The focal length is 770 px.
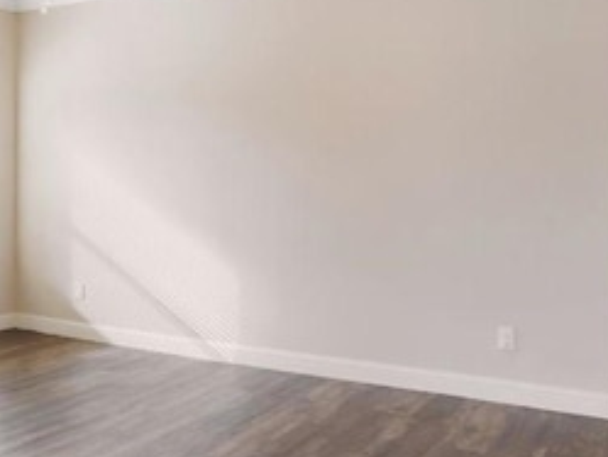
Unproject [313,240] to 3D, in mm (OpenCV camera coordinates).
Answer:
(38, 78, 5145)

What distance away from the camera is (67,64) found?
234 inches

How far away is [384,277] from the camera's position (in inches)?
196

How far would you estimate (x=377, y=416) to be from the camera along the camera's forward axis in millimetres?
4307

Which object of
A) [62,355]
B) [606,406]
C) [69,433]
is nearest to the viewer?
[69,433]

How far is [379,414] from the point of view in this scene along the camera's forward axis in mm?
4354

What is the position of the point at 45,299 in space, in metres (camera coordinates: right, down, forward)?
(-2.16, 0.59, 6.15)

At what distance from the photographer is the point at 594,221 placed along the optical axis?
14.7ft

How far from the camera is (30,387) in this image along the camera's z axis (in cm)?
452

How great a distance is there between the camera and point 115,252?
5.83 m

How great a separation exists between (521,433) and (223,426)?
148 cm

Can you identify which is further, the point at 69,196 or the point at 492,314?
the point at 69,196

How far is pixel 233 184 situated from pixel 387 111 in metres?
1.16

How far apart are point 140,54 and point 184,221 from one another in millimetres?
1311

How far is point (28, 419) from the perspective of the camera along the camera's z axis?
3.91 metres

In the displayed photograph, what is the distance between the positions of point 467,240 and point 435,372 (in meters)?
0.81

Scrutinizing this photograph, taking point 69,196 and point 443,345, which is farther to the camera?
point 69,196

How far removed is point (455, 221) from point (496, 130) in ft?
1.86

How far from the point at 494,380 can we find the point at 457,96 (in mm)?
1652

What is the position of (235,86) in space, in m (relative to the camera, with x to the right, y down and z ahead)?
(-0.49, -0.99, 5.36)

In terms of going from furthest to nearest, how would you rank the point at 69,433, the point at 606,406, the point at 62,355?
the point at 62,355
the point at 606,406
the point at 69,433

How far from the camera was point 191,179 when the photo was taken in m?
5.53

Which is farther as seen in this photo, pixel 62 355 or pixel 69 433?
pixel 62 355
